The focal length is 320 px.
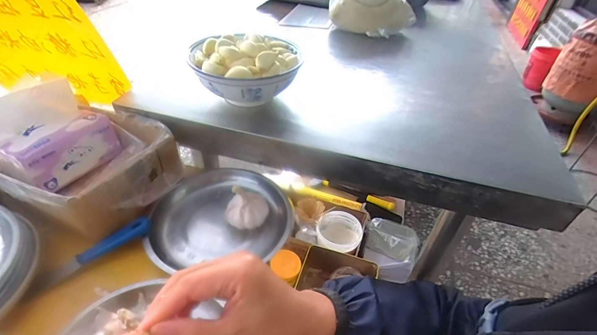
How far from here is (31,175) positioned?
0.37m

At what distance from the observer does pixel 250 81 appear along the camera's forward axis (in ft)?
1.29

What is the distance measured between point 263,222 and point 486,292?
1.06 metres

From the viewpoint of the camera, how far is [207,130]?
0.43 meters

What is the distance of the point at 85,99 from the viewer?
0.56 metres

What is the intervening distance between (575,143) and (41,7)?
84.85 inches

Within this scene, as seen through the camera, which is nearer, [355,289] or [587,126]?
[355,289]

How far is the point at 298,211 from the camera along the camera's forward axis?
37.12 inches

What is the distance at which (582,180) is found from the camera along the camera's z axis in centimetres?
175.4

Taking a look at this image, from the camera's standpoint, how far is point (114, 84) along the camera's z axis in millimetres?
505

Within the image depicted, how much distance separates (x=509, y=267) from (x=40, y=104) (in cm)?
144.6

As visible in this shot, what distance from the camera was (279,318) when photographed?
228 millimetres

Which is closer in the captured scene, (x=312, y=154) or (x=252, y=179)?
(x=312, y=154)

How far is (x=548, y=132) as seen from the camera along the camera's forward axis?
5.858ft

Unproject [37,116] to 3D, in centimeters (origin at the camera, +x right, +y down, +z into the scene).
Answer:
(-33.1, -6.5, 40.8)

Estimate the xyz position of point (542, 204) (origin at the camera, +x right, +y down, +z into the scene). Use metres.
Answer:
(0.268, 0.041, 0.354)

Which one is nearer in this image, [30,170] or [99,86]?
[30,170]

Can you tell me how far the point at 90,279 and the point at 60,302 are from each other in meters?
0.03

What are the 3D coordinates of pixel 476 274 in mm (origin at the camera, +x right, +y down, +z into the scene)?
(652, 392, 1180)

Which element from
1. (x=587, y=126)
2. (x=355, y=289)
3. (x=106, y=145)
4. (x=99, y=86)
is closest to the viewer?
(x=355, y=289)

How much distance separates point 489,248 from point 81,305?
1.33 meters

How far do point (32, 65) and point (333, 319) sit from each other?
1.951ft

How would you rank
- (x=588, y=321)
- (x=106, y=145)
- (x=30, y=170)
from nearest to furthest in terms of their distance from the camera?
1. (x=588, y=321)
2. (x=30, y=170)
3. (x=106, y=145)
